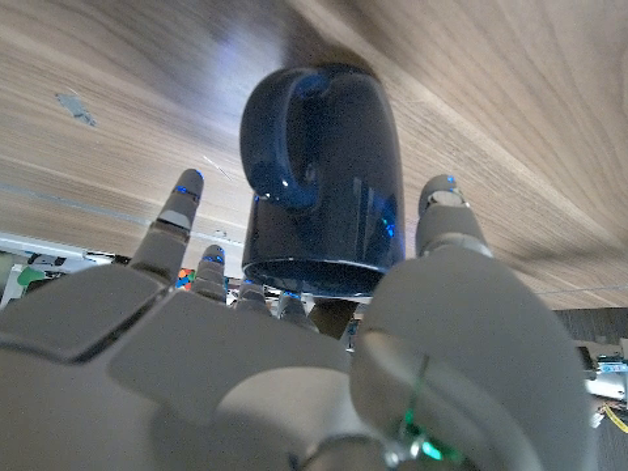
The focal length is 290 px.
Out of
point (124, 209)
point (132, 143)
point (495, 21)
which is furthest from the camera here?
point (124, 209)

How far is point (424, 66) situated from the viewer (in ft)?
0.51

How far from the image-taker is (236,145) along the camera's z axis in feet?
0.76

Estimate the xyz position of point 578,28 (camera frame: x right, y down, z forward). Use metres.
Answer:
(0.121, -0.088, 0.134)

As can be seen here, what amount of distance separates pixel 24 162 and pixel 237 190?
0.668ft

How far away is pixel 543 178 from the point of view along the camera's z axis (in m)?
0.24

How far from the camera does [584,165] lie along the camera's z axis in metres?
0.22

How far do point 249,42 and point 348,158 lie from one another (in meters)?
0.08

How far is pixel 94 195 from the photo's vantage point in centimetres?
33.8

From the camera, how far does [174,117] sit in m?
0.21

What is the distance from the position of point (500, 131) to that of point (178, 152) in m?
0.24

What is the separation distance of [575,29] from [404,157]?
0.11 m

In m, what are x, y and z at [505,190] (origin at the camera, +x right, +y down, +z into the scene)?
(0.172, -0.037, 0.260)

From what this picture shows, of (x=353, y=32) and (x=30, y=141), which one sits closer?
(x=353, y=32)

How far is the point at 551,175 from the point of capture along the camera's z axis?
0.24 m

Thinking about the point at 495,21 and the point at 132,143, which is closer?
the point at 495,21

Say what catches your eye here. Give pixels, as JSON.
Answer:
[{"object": "cup", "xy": [322, 170]}]

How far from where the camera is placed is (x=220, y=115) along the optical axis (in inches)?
7.95
